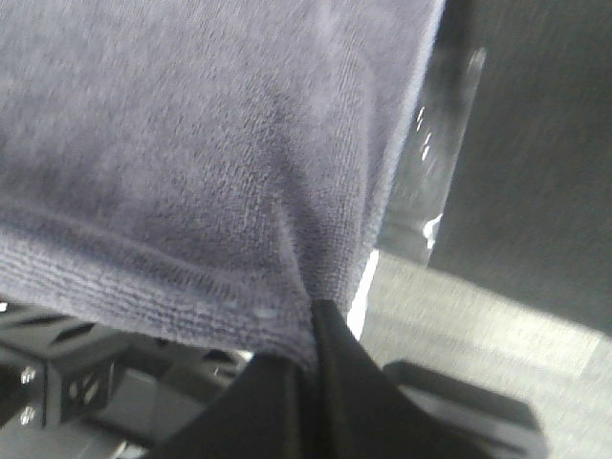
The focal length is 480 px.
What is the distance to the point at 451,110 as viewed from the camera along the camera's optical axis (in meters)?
0.253

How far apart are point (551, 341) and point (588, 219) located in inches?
38.70

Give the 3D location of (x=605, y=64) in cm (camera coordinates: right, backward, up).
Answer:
(14.3, -23.1, 7.1)

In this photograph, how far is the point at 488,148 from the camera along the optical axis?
10.01 inches

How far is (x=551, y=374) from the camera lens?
3.672ft

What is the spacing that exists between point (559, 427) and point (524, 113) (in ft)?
3.846

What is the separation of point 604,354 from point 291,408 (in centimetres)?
123.8

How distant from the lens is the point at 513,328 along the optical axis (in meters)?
1.111

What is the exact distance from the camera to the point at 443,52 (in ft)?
0.805

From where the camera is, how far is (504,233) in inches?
10.47

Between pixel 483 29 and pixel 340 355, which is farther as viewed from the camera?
pixel 483 29

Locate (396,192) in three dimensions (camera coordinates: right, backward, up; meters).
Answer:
(0.051, -0.272, 0.012)

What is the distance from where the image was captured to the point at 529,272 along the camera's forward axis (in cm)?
26.9

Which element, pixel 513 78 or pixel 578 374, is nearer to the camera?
pixel 513 78

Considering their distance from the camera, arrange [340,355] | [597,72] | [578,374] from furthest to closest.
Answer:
[578,374] → [597,72] → [340,355]

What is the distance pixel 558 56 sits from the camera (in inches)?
9.24

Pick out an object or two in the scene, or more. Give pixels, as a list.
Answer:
- towel (191, 144)

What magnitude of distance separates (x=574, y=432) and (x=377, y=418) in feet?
4.380
